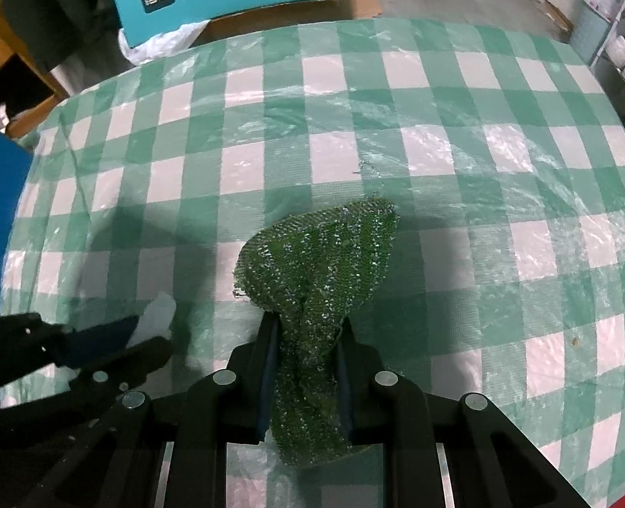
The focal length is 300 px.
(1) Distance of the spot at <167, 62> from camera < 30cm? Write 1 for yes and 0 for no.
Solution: 1
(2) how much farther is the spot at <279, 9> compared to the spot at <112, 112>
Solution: 11.9cm
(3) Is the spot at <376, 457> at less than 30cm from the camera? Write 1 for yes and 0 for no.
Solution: 1
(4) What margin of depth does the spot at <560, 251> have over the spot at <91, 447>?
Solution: 9.6cm
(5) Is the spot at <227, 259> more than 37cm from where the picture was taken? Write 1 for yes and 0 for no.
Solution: 0
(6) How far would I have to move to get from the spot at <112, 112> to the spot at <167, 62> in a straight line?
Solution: 6.9cm
